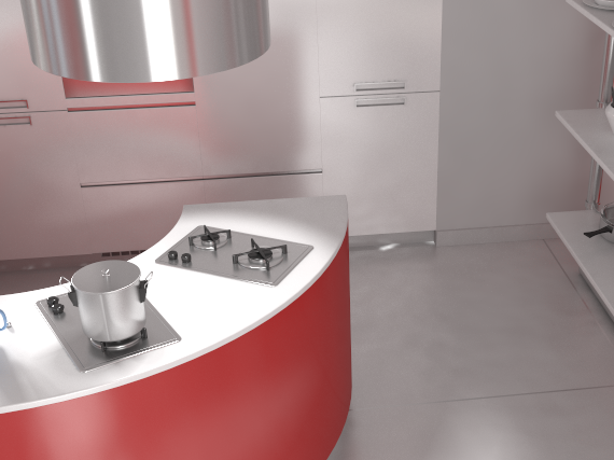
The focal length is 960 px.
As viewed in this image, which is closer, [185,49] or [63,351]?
[185,49]

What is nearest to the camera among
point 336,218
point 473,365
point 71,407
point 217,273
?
point 71,407

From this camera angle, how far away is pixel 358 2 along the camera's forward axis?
4.54m

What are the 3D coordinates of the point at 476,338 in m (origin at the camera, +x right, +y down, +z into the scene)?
(0.77, 0.50, 4.30)

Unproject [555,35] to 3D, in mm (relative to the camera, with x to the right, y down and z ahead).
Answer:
(1220, -957, 4676)

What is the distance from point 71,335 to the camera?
9.24 ft

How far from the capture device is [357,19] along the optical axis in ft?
15.0

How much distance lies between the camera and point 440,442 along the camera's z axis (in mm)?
3659

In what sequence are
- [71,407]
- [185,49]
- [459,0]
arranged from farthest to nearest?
[459,0], [71,407], [185,49]

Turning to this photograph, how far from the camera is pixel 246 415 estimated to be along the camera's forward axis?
2943 mm

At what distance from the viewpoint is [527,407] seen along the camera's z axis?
3.83 m

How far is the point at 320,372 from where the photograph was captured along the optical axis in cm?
326

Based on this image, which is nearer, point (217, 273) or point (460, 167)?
point (217, 273)

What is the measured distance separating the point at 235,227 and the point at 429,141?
175 centimetres

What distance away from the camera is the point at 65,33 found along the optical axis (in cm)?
241

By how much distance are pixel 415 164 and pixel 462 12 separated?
0.80m

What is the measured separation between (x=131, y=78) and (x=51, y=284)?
2731 millimetres

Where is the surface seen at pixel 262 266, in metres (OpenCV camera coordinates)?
(-0.14, 0.12, 3.13)

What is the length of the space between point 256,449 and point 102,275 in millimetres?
771

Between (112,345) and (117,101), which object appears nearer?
(112,345)

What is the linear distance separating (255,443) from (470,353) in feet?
4.85

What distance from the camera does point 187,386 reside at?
9.01 ft

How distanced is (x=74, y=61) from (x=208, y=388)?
0.99m
